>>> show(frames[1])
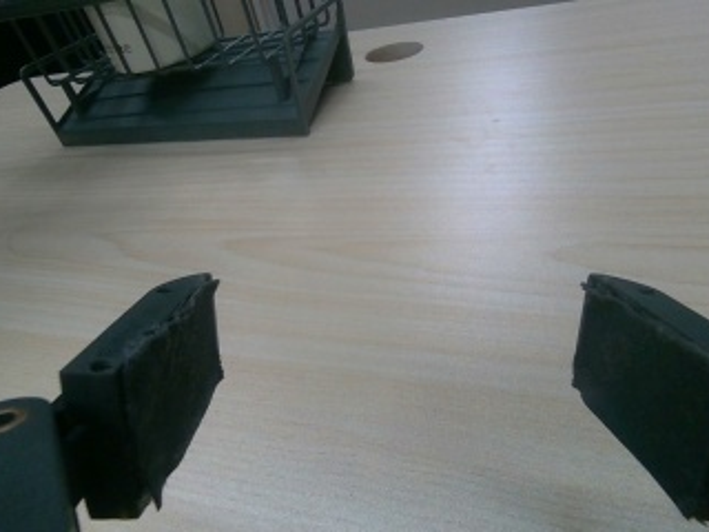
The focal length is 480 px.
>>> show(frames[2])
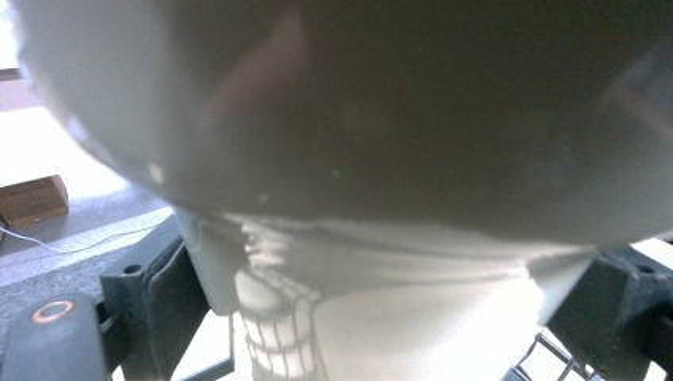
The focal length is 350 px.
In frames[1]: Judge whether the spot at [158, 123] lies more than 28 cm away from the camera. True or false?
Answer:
True.
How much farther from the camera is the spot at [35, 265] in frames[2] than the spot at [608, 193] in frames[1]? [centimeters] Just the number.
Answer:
106.2
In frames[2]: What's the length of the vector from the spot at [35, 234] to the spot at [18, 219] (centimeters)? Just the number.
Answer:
12.6
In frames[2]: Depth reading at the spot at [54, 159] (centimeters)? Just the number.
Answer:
121.0
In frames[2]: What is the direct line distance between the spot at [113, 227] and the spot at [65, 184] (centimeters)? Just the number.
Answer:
56.2
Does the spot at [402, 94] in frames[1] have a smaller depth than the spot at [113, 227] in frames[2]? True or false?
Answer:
True.
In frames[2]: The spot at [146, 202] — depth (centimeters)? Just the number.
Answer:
165.8
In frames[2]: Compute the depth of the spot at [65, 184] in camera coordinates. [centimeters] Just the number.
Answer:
178.2
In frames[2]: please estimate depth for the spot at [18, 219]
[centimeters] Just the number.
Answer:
148.5
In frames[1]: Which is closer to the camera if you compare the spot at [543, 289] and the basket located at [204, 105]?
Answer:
spot at [543, 289]
